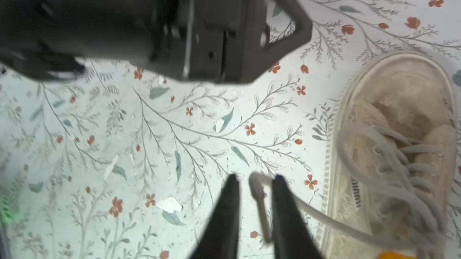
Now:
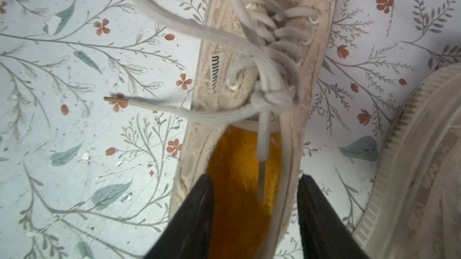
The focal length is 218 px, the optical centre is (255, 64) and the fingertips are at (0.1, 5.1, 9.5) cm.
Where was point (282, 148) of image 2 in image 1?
out of view
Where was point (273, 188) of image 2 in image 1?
out of view
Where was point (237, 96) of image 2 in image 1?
[386, 224]
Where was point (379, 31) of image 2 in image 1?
out of view
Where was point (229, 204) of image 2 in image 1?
out of view
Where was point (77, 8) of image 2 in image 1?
[234, 114]
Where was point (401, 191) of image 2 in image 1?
out of view
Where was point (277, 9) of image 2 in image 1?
[405, 143]
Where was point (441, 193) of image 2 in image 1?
out of view
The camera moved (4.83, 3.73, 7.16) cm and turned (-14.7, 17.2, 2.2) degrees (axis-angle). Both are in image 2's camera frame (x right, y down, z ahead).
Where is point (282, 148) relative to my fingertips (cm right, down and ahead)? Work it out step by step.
Match in image 1: out of view, so can't triangulate
Depth by eye ≈ 10.2 cm
Right of the camera ≈ 1.2 cm
Down from the camera ≈ 3.7 cm
Offset = (right, down, depth) − fingertips = (1.2, 3.7, 10.2) − (0.1, 5.1, 9.5) = (1.1, -1.4, 0.7) cm
Between the fingers? maybe
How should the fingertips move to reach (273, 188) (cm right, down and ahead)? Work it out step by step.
Match in image 1: out of view, so can't triangulate
Depth by eye ≈ 10.5 cm
Right of the camera ≈ 0.9 cm
Down from the camera ≈ 5.6 cm
Offset = (right, down, depth) − fingertips = (0.9, 5.6, 10.5) − (0.1, 5.1, 9.5) = (0.8, 0.5, 1.0) cm
Between the fingers? maybe
